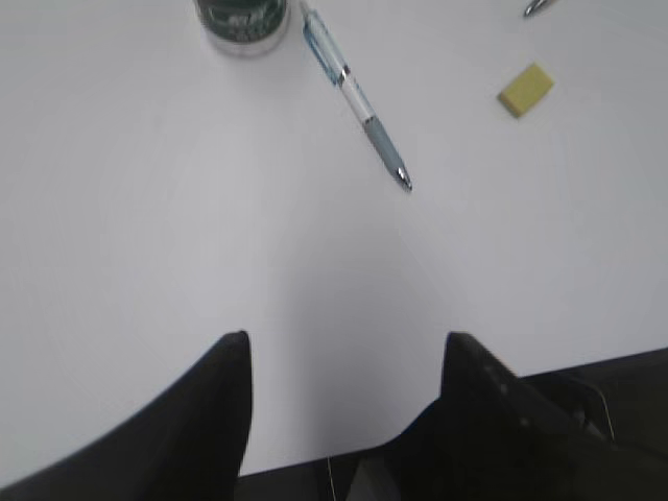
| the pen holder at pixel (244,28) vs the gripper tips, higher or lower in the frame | higher |
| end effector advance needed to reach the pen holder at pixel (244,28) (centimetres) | 23.4 |
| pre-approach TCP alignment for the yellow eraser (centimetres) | 12.8 to the right; 4.0 up |
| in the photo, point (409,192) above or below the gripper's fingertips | above |
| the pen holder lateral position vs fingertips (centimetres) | 5.8 to the left |
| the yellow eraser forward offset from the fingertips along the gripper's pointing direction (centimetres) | 26.9 |
